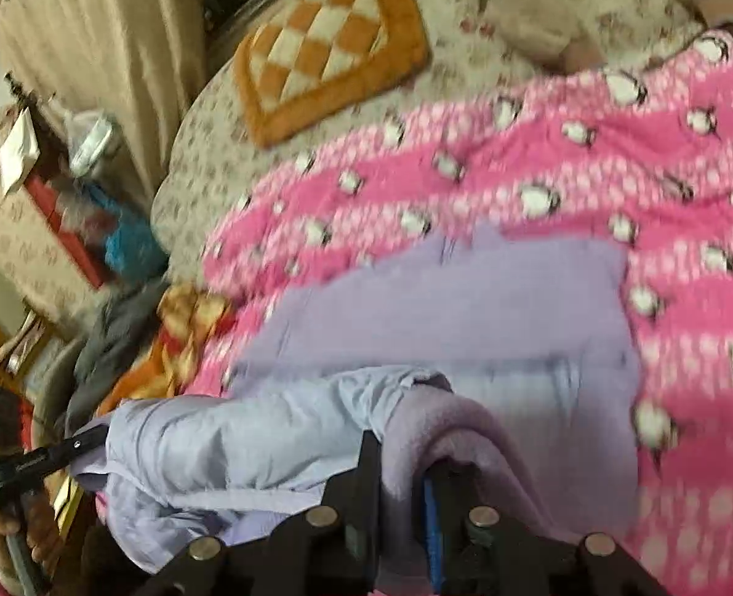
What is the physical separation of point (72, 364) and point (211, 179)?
56.1 centimetres

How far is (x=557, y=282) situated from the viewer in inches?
11.45

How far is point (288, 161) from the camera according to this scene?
66.3 cm

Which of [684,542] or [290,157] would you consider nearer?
[684,542]

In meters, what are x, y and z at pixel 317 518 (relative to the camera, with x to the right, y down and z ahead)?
(-0.012, 0.048, 0.073)

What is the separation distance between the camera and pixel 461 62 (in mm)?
448

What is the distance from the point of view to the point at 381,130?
53.4 centimetres

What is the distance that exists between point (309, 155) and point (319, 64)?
0.542 ft

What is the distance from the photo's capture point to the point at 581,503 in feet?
0.569

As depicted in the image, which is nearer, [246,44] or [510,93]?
[510,93]

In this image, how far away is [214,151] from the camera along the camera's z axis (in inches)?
30.11

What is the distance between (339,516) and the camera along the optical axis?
0.073 metres

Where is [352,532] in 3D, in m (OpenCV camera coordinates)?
(-0.004, 0.049, 0.069)

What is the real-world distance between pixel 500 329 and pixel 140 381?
0.655m

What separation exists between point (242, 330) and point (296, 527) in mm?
614

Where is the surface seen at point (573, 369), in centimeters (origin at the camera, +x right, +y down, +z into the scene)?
(14.9, 4.9, 24.0)

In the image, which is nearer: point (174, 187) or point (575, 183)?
point (575, 183)

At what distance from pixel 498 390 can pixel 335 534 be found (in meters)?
0.218

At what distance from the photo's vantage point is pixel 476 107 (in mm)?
424

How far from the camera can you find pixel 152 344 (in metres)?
0.712

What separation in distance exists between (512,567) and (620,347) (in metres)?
0.224

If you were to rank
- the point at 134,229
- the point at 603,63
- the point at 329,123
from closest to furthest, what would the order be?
the point at 603,63 → the point at 329,123 → the point at 134,229

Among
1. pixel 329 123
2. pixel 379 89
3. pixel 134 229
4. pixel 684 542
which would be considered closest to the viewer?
pixel 684 542
